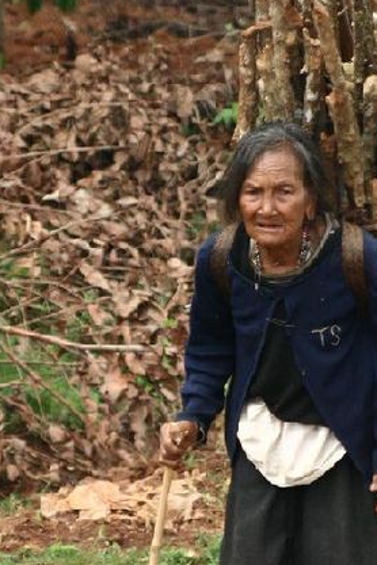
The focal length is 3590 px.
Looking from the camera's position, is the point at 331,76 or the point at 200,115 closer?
the point at 331,76

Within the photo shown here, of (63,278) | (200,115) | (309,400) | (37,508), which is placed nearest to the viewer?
(309,400)

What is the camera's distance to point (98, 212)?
17.3 m

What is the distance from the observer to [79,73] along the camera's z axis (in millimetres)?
19596

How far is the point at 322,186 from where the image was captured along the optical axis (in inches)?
344

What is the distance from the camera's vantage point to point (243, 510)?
894 centimetres

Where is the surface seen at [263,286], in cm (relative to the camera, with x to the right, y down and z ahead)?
(18, 1, 878)

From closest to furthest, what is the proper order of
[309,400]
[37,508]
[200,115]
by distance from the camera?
[309,400] < [37,508] < [200,115]

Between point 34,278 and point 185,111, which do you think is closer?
point 34,278

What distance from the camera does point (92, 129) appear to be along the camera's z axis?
18.4m

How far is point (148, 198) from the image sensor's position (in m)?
17.9

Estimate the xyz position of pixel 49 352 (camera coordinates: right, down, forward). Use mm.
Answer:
(-594, 302, 15370)

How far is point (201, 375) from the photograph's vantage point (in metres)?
9.12

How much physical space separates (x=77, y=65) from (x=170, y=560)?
8.30 metres

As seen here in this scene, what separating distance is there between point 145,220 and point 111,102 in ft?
4.17

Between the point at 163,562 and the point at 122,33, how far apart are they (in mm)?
10952

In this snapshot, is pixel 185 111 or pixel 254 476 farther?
pixel 185 111

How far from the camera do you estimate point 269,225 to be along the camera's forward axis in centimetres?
856

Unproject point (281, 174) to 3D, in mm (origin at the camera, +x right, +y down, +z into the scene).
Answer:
(220, -257, 8538)

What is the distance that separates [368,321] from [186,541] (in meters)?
3.91

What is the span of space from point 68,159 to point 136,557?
6.11 m

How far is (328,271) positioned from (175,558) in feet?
11.5

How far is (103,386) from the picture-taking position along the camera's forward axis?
581 inches
